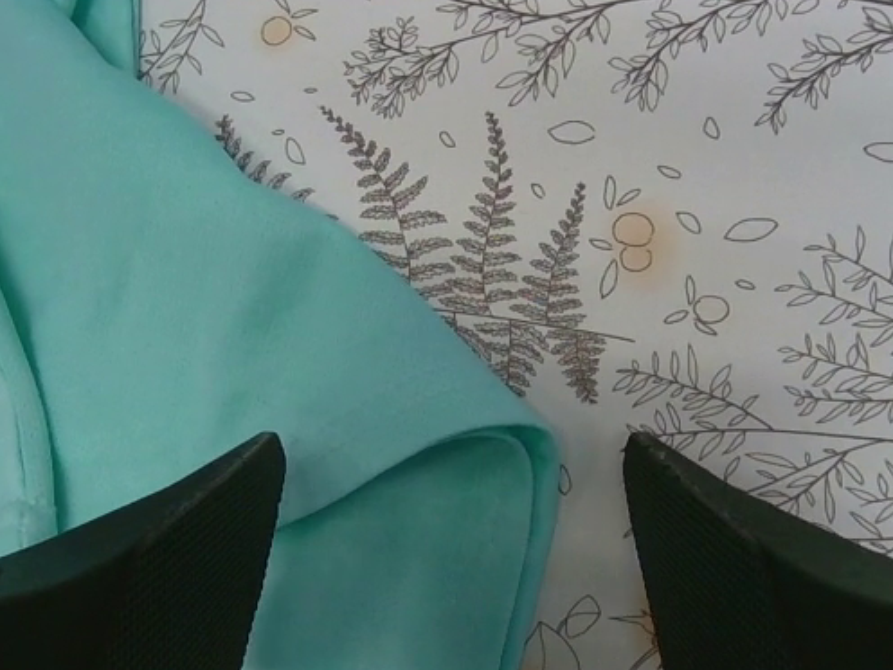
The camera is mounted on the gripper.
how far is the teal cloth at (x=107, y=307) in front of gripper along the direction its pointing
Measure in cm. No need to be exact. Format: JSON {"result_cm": 4}
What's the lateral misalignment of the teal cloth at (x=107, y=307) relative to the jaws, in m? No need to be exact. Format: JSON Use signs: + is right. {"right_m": -0.08}
